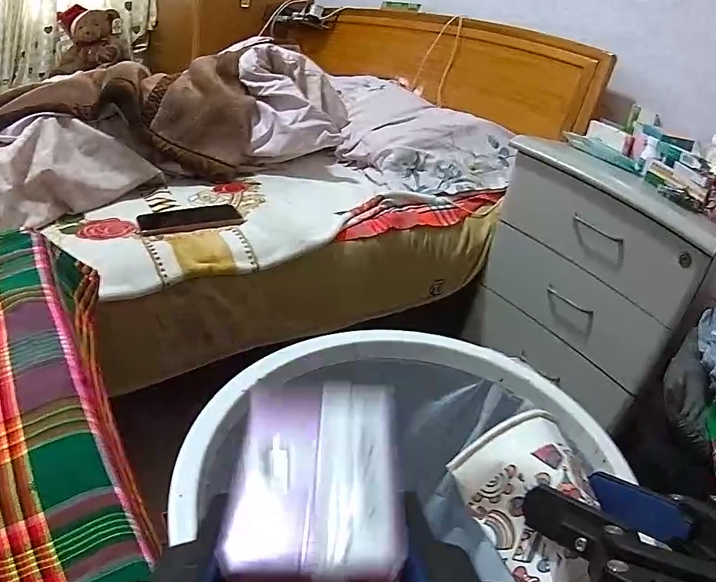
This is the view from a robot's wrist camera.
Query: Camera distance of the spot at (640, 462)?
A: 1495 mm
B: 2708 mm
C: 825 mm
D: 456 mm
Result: D
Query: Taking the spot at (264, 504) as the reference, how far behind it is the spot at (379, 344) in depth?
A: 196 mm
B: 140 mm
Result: A
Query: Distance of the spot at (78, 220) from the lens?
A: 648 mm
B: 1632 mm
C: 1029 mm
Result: A
